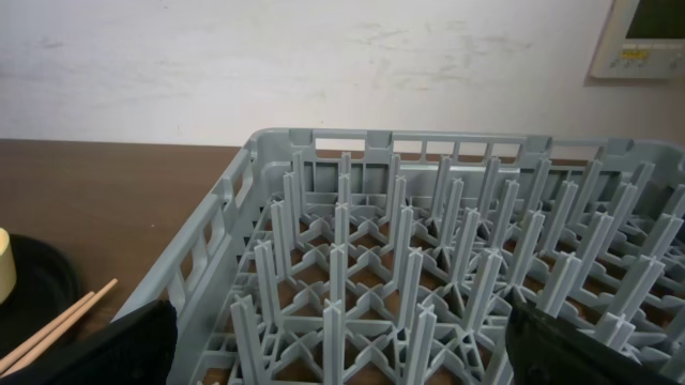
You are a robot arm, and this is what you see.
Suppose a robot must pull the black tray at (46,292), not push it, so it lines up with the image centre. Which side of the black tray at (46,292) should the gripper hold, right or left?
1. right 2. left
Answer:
1
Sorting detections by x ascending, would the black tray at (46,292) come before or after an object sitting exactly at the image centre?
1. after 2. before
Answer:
2
